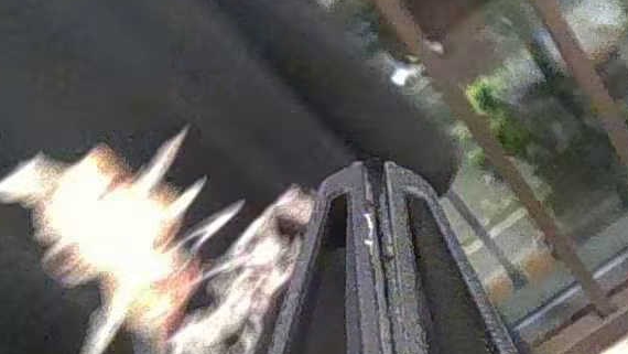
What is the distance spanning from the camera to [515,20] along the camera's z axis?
0.848 meters

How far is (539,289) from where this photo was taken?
0.998 m

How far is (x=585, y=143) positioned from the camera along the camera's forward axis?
91.9 centimetres

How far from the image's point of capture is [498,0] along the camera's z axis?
2.756 ft

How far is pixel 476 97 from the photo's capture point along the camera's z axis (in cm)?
89.2

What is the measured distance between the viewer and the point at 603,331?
1008 millimetres
